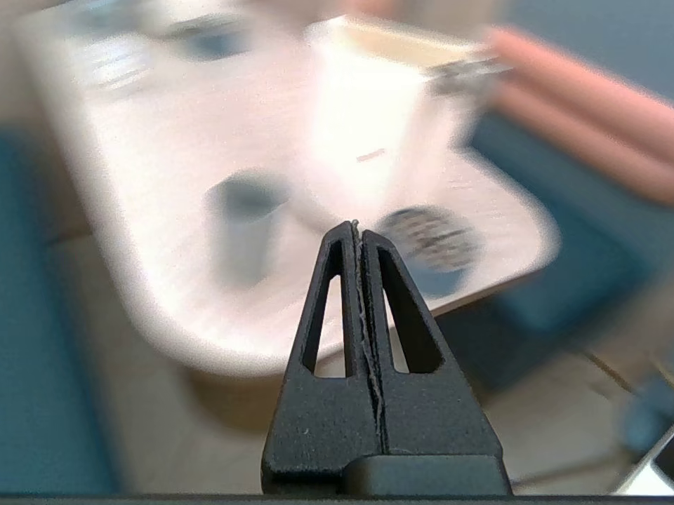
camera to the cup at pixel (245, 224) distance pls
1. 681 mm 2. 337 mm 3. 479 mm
3
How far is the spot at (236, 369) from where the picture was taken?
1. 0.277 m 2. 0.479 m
2
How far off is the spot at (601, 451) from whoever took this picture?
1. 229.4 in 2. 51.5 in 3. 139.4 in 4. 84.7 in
2
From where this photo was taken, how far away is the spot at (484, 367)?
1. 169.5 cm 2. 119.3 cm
2
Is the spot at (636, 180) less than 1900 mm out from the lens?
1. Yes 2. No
1
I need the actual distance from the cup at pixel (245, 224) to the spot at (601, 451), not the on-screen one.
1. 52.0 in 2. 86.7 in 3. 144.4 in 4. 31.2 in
1
